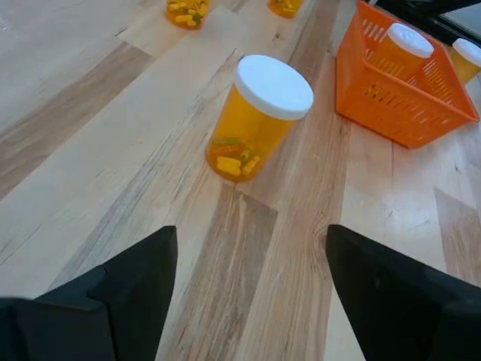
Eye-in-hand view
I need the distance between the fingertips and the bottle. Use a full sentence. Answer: The gap between the jaw tips and the bottle is about 0.081 m.
